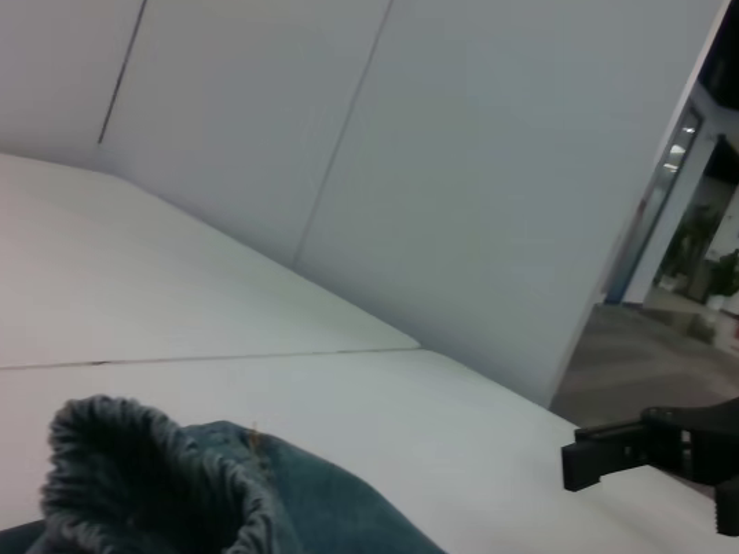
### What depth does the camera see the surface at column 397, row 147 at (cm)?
About 105 centimeters

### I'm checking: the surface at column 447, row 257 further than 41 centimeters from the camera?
Yep

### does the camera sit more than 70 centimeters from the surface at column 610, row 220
Yep

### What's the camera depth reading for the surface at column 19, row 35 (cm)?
About 108 centimeters

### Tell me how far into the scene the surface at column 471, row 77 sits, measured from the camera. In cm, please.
About 101 centimeters

